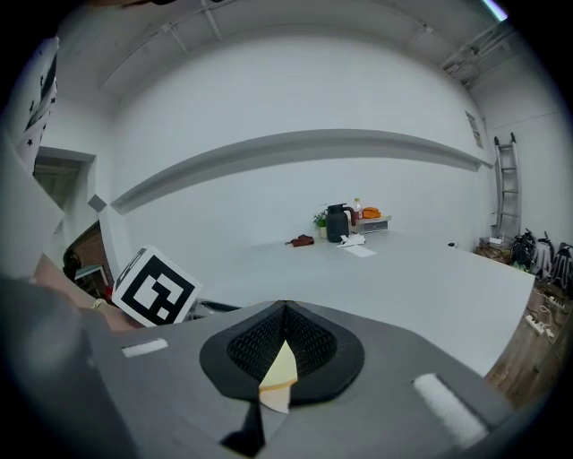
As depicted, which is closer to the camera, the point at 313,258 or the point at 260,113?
the point at 313,258

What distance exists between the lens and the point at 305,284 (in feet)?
1.249

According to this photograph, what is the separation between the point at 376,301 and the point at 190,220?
1.285 meters

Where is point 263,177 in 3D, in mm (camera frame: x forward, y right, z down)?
(941, -170, -386)

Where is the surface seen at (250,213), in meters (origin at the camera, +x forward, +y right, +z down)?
(0.979, -0.272, -0.120)

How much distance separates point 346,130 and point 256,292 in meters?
1.057

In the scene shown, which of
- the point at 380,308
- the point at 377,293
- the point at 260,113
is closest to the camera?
the point at 380,308

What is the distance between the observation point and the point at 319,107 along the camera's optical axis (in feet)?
2.376

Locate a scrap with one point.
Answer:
(279, 379)

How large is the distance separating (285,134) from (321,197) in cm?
49.8

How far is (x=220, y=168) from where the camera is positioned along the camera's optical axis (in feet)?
3.072

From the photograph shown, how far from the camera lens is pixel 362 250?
1.847ft

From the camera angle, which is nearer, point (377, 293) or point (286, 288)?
point (377, 293)

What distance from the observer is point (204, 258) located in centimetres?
103.8

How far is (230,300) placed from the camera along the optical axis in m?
0.341

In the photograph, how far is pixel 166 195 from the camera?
0.976 meters

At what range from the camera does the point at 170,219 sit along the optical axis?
1.005 m

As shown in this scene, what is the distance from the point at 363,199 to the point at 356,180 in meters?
0.153
